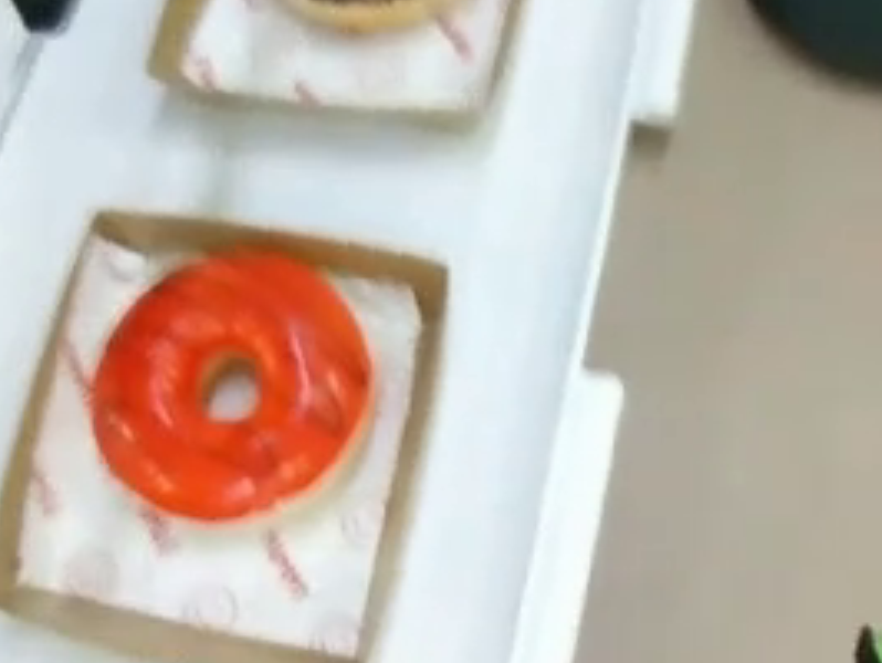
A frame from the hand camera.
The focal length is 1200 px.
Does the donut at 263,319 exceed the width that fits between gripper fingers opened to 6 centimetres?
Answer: Yes
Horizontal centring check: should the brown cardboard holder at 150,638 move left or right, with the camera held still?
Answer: right
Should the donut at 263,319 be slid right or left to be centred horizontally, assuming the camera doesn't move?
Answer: right
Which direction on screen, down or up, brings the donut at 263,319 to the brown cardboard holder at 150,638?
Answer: down
